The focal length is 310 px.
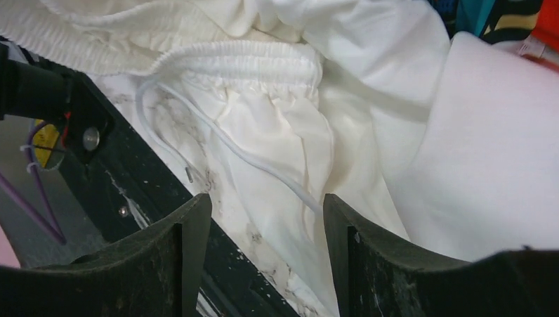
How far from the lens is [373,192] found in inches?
8.84

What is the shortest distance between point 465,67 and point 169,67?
0.689 ft

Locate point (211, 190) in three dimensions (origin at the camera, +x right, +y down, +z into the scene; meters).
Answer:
(-0.065, 0.030, 0.288)

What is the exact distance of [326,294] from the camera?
0.223 meters

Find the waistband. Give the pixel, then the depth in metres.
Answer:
[246,62], 0.228 metres

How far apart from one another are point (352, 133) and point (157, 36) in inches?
6.56

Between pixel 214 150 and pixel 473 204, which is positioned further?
pixel 214 150

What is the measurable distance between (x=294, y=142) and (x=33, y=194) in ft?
1.357

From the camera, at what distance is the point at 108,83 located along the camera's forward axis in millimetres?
367

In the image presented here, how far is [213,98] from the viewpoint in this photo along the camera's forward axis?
26.1 centimetres

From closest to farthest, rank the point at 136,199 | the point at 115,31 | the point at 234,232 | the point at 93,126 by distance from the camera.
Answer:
the point at 115,31, the point at 234,232, the point at 136,199, the point at 93,126

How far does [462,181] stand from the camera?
13.7cm

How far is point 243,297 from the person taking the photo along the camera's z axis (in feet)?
0.871

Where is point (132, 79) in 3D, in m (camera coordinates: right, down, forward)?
(-0.169, -0.091, 0.348)

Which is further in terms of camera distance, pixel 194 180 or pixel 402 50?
pixel 194 180

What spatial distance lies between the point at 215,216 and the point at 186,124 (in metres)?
0.098

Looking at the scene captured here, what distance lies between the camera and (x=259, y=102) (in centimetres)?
23.3

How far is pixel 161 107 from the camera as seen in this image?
32.5 cm
